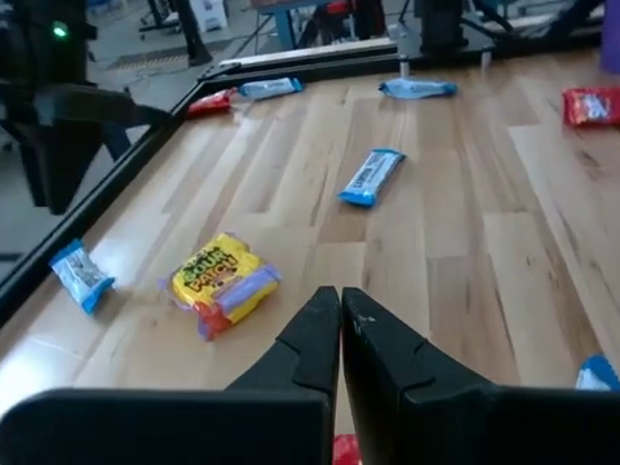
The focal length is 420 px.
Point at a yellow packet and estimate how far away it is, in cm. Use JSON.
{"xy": [218, 286], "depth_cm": 28.8}
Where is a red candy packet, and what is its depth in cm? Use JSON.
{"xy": [594, 105], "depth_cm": 40.1}
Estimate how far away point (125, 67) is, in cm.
447.4
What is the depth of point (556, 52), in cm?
55.1
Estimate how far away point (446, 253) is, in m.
0.299
